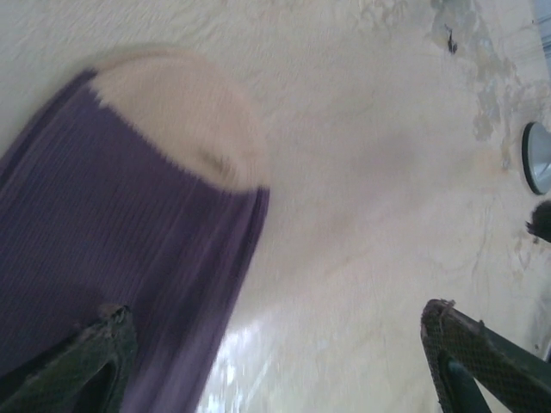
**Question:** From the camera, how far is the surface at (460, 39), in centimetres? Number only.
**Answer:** 25.9

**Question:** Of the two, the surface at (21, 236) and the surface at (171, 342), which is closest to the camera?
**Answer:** surface at (21, 236)

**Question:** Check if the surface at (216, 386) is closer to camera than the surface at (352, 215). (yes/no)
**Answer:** yes

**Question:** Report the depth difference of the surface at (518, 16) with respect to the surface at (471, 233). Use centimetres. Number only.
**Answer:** 8.5

